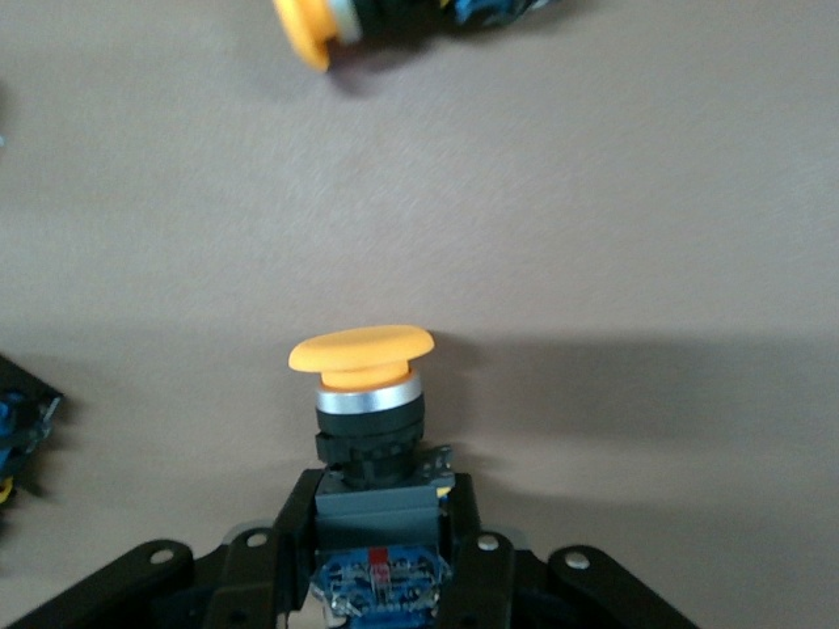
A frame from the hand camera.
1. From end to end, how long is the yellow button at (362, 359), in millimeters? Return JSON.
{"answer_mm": 38}
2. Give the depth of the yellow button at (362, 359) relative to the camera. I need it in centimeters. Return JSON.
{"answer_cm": 13.6}
